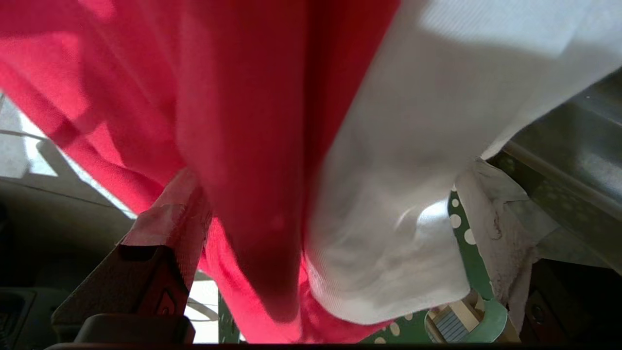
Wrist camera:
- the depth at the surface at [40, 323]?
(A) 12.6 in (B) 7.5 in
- A
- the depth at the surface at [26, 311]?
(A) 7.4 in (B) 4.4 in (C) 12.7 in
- C
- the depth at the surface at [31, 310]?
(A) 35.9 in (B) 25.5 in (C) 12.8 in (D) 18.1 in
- C
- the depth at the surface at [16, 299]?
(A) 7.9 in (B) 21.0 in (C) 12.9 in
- C
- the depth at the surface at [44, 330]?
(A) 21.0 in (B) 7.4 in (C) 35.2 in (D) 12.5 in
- D
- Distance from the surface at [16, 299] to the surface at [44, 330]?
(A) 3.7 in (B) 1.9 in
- B
